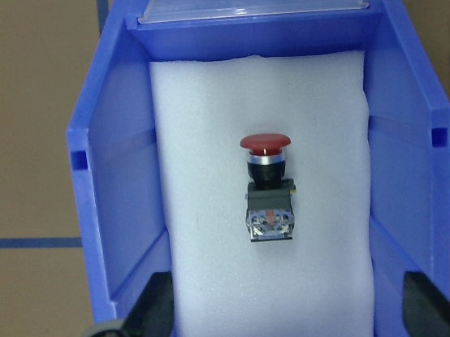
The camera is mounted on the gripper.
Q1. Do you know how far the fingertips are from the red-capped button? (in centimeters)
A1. 12.7 cm from the fingertips.

